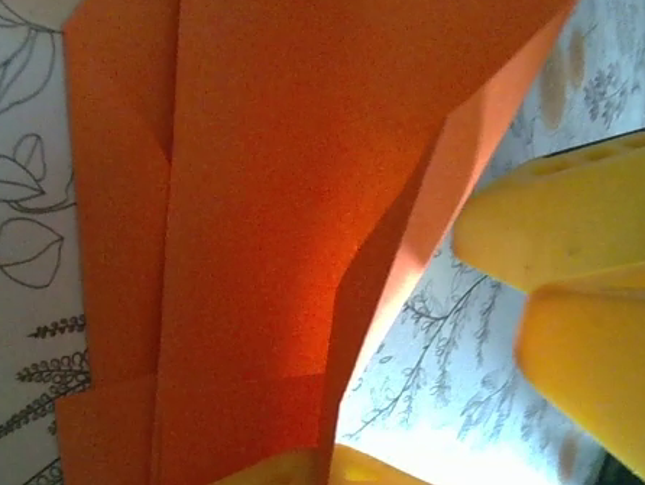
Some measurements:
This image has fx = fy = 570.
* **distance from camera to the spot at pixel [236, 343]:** 3.8 in
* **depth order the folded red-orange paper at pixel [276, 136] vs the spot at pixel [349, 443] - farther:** the spot at pixel [349, 443]
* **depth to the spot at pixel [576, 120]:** 11.0 in
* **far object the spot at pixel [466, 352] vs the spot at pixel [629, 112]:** the spot at pixel [629, 112]
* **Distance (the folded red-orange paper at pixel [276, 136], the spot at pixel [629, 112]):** 14.4 in
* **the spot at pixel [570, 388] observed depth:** 3.2 in
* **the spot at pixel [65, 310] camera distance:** 3.0 in
